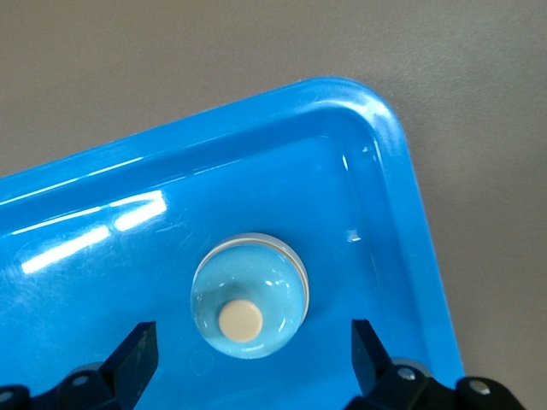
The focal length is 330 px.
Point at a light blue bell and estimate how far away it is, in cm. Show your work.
Position in the image: (249, 297)
Endpoints: (245, 359), (254, 233)
Size in pixels = √((254 − 245)² + (359 − 233)²) = 126 px
Physical size ≈ 6.2 cm
Distance = focal length × physical size ÷ size in pixels = 330 × 6.2 ÷ 126 = 16.2 cm
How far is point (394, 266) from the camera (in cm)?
16.4
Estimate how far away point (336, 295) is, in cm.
18.9
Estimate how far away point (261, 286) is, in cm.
15.2
